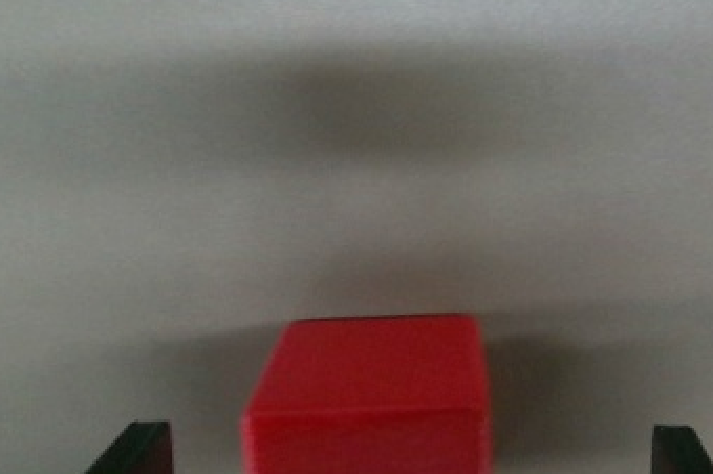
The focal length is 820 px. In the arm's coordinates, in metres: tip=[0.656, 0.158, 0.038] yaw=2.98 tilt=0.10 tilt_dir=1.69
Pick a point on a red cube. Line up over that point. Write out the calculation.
Red cube: at (368, 416)
Spot straight below the gripper: (414, 444)
Gap right in the picture ≈ -0.009 m
Gap up in the picture ≈ 0.007 m
Picture right, in the arm's axes = (cos(yaw), sin(yaw)) = (cos(2.98), sin(2.98)) = (-0.987, 0.161)
Picture up, in the arm's axes = (-sin(yaw), cos(yaw)) = (-0.161, -0.987)
Move = gap right × picture right + gap up × picture up = -0.009 × (-0.987, 0.161) + 0.007 × (-0.161, -0.987) = (0.008, -0.008) m
Target = tip + move = (0.656, 0.158) + (0.008, -0.008) = (0.664, 0.150) m
Distance to move = √(0.008² + (-0.008)²) = 0.011 m
Lined up to begin with (within 0.02 m)? 0.011 < 0.02, so yes
